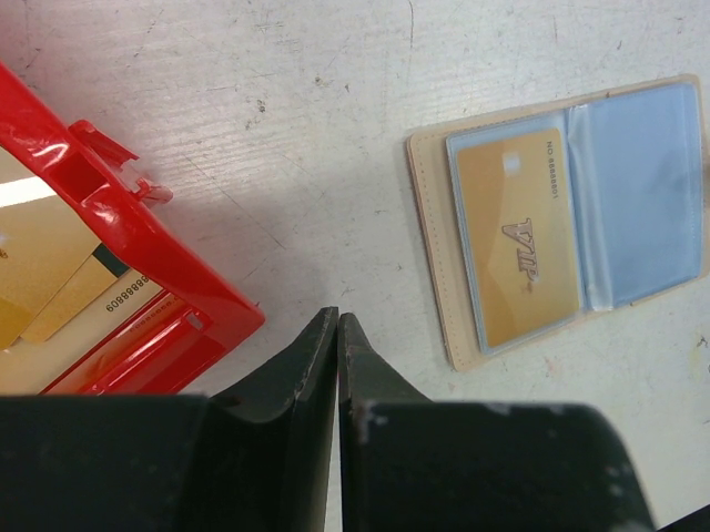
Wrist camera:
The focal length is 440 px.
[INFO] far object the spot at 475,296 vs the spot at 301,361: spot at 475,296
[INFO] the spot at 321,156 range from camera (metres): 0.17
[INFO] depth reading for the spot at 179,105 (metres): 0.15
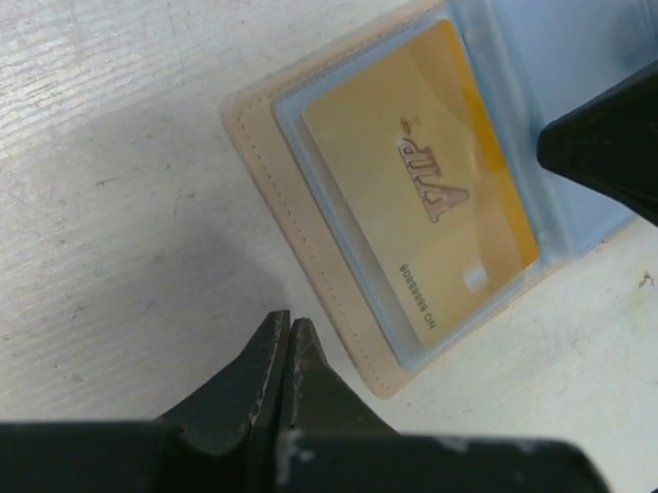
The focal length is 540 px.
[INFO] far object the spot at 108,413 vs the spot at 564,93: spot at 564,93
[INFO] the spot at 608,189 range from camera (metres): 0.15
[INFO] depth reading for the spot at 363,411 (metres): 0.08
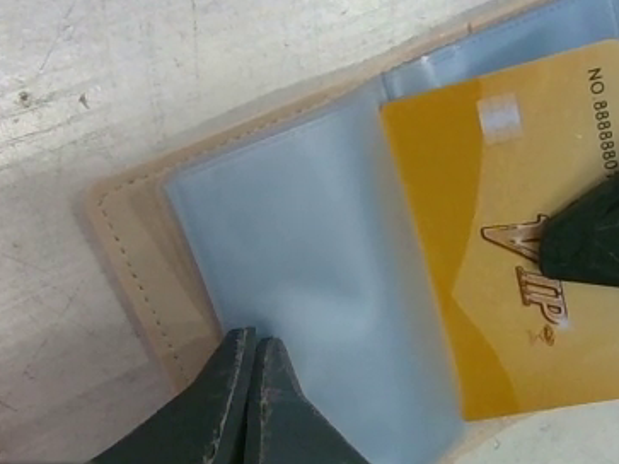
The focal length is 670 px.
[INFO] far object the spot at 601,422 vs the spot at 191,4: spot at 601,422
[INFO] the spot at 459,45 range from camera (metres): 0.17
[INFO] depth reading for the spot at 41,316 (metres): 0.14
